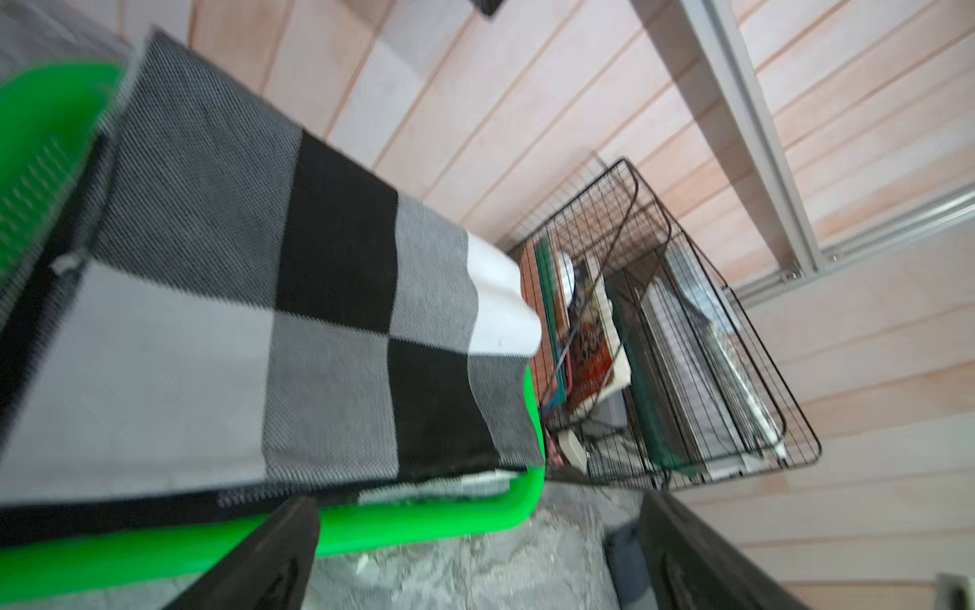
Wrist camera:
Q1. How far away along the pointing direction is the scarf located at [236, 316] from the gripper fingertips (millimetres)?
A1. Around 106 mm to go.

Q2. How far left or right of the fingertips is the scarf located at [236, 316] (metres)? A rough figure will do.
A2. It comes to 0.14 m to the left.

